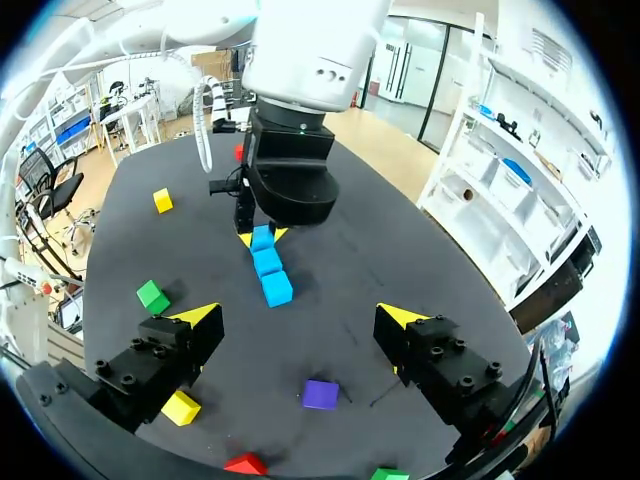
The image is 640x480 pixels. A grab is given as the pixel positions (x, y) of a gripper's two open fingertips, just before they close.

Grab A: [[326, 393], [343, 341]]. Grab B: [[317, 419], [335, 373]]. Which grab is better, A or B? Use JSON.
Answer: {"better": "B", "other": "finger_hits_object"}

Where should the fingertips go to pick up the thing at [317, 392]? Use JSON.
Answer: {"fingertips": [[292, 390], [341, 397]]}

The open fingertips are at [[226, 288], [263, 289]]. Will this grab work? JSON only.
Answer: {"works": false, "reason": "finger_hits_object"}

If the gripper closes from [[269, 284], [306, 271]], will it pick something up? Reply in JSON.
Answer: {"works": false, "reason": "finger_hits_object"}

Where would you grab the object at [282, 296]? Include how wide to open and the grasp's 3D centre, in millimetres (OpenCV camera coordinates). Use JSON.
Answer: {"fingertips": [[256, 299], [296, 286]], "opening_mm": 53, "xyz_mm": [-37, 74, 255]}

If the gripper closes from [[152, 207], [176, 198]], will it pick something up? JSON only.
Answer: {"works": true}

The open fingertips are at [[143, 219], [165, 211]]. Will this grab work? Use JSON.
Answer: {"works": false, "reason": "slips"}

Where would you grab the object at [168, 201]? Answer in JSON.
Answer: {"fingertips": [[153, 209], [175, 198]]}

